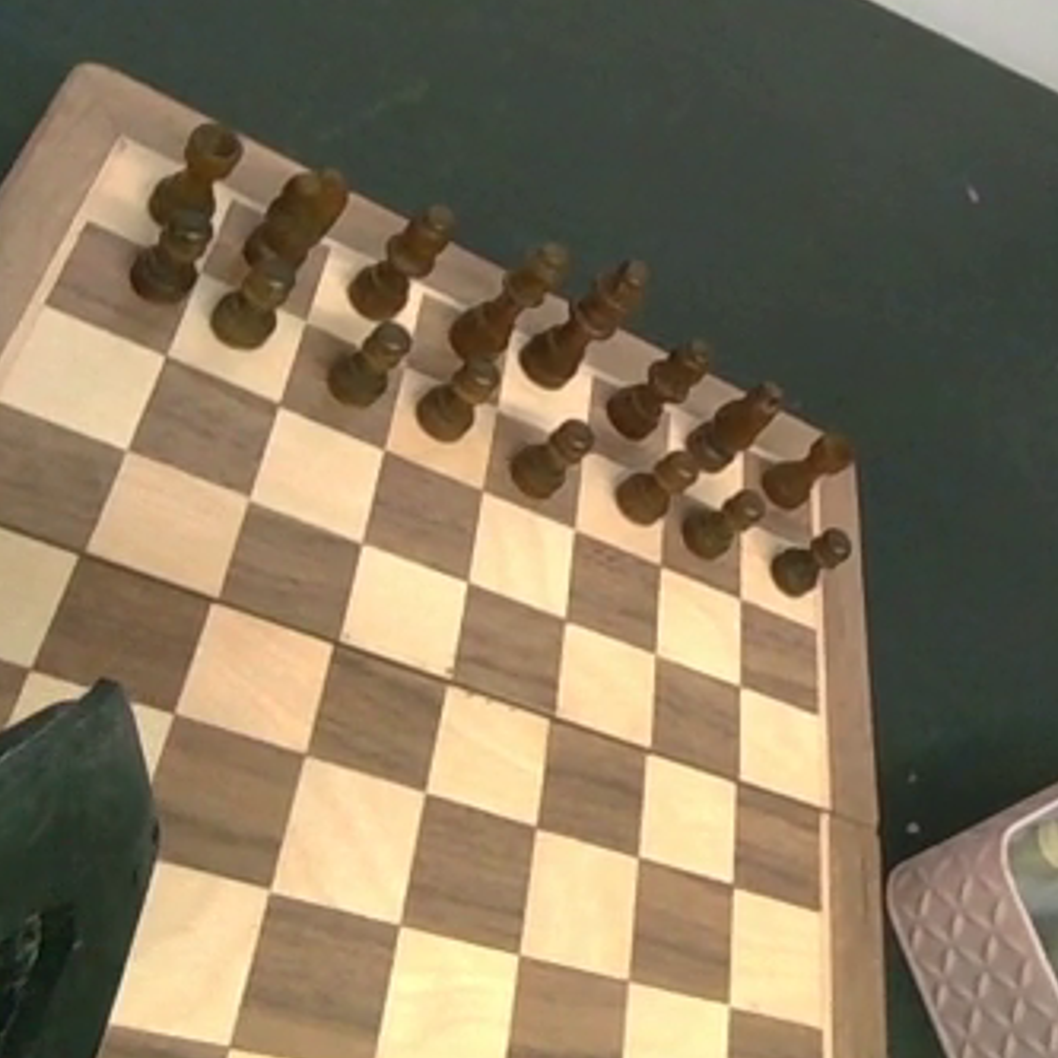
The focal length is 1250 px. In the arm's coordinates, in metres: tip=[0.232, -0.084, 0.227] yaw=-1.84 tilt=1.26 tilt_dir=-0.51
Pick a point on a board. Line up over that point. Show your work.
Board: pixel (398, 656)
Spot straight below the gripper: below the picture
Offset right in the picture ≈ 0.052 m
Offset up in the picture ≈ 0.108 m
Picture right, in the arm's axes = (cos(yaw), sin(yaw)) = (cos(-1.84), sin(-1.84)) = (-0.266, -0.964)
Picture up, in the arm's axes = (-sin(yaw), cos(yaw)) = (0.964, -0.266)
Move = offset right × picture right + offset up × picture up = 0.052 × (-0.266, -0.964) + 0.108 × (0.964, -0.266) = (0.090, -0.079) m
Target = tip + move = (0.232, -0.084) + (0.090, -0.079) = (0.322, -0.163) m
Length of the move = √(0.090² + (-0.079)²) = 0.120 m
Already lined up (within 0.02 m)? 0.120 ≥ 0.02, so no
